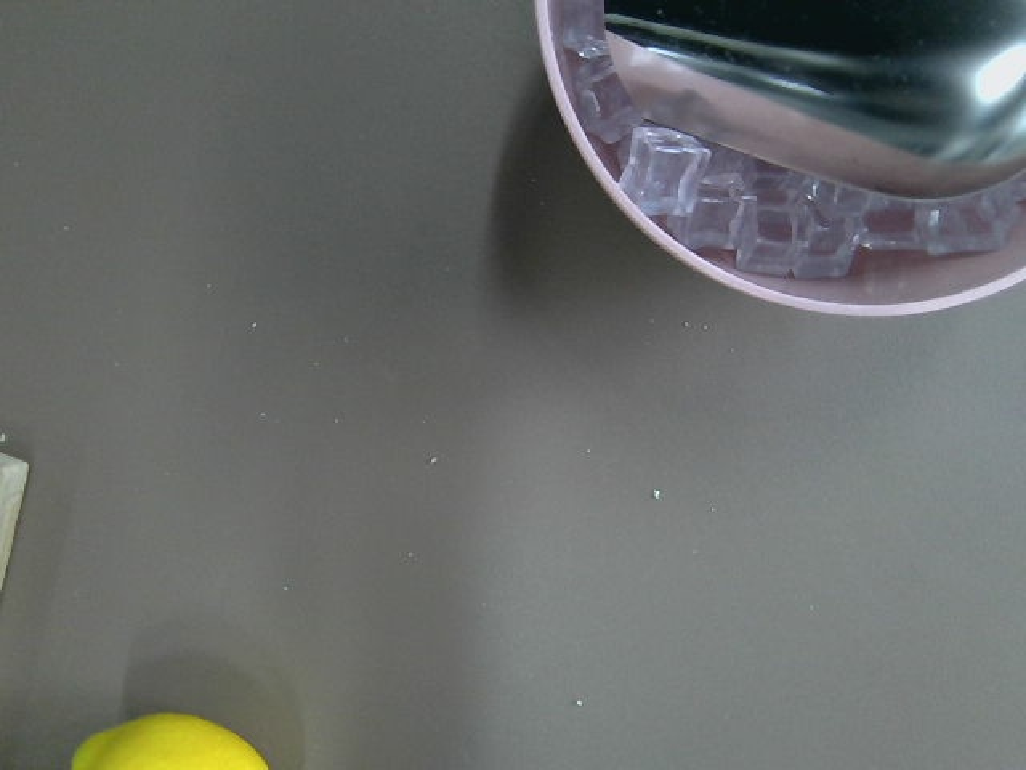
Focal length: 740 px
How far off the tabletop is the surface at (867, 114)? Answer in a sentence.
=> Measured up from the tabletop, the surface at (867, 114) is at 9.4 cm.
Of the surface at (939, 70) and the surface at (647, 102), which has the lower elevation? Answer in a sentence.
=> The one that's lower is the surface at (647, 102).
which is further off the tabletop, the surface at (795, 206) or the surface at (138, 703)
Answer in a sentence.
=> Of the surface at (795, 206) and the surface at (138, 703), the surface at (795, 206) is higher.
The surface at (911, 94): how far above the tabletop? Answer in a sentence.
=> Relative to the tabletop, the height of the surface at (911, 94) is 9.8 cm.
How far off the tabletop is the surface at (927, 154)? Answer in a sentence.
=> The surface at (927, 154) is 9.3 cm above the tabletop.
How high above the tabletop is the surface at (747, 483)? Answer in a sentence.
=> The surface at (747, 483) is 0.0 cm above the tabletop.
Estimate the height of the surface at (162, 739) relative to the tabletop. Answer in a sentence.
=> The surface at (162, 739) is 2.8 cm above the tabletop.
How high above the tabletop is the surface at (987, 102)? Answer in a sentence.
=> The surface at (987, 102) is 10.1 cm above the tabletop.
